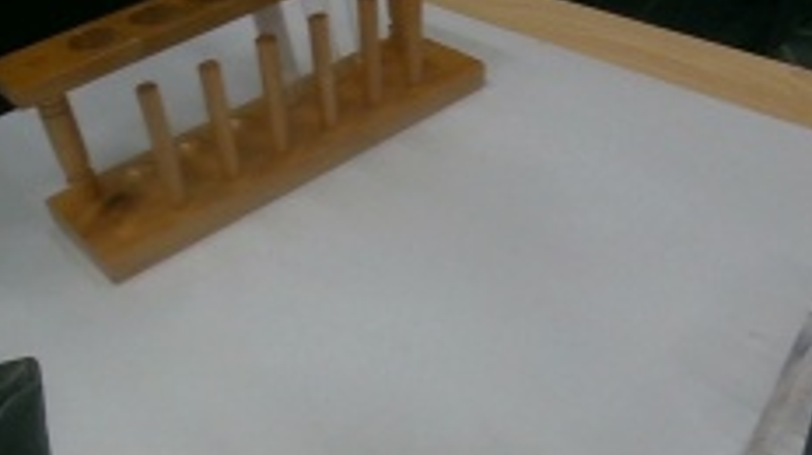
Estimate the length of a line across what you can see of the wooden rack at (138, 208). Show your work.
Real size ≈ 20.0 cm
Edges: (65, 167), (423, 24)
Size in the image = √((423 - 65)² + (167 - 24)²) = 386 px
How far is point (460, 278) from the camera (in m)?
0.326
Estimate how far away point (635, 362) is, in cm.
28.3
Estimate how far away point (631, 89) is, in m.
0.418
